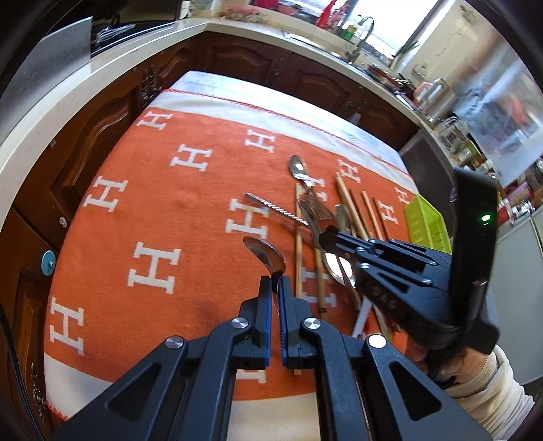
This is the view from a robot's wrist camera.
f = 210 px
> Depth comparison between the spot at pixel column 221, row 347 and the spot at pixel column 369, row 180: which is farther?
the spot at pixel column 369, row 180
> What's the camera's distance to the spot at pixel column 332, row 179? (Unit: cm)
32.5 cm
> Estimate how far from the lens the spot at pixel column 350, row 211 is. (Unit: cm)
29.5 cm
> Say which is more distant from the camera: the spot at pixel column 131, row 95 or the spot at pixel column 421, row 314.
the spot at pixel column 131, row 95
> Camera-to-spot at pixel column 120, row 238 range? (Unit: cm)
16.7 cm
> distance the spot at pixel column 332, row 179 and the spot at pixel column 350, row 211
(Unit: cm)
6.5 cm
